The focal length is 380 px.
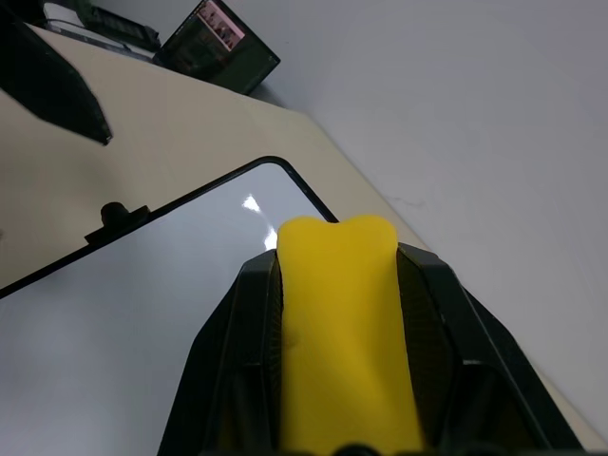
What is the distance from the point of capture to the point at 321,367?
7.8 centimetres

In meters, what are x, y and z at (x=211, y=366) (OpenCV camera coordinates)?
(-0.014, 0.023, 0.062)

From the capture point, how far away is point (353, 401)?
0.074 m

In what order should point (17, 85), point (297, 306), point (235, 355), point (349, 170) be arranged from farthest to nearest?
point (349, 170) → point (17, 85) → point (297, 306) → point (235, 355)

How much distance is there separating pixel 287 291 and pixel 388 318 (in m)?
0.024

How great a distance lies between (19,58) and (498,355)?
184mm

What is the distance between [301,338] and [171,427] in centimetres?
3.4

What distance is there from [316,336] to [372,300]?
1.6 cm

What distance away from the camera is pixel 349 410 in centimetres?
7.3

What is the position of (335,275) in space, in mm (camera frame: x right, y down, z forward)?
(9, 12, 92)

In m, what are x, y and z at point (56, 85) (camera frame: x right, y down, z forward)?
(-0.098, -0.058, 0.151)

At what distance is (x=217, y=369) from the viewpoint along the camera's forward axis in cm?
6.1

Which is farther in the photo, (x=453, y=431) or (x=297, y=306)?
(x=297, y=306)

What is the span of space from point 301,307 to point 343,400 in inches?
0.87

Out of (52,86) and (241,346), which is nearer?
(241,346)

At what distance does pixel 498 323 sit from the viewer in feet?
0.214

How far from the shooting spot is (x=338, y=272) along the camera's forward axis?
0.303 ft

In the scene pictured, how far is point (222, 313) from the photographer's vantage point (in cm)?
7.1

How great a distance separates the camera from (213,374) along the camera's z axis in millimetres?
61

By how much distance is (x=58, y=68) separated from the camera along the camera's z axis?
149 millimetres

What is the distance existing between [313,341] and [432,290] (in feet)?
0.092

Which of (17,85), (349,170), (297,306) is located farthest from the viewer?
(349,170)

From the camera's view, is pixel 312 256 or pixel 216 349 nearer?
pixel 216 349
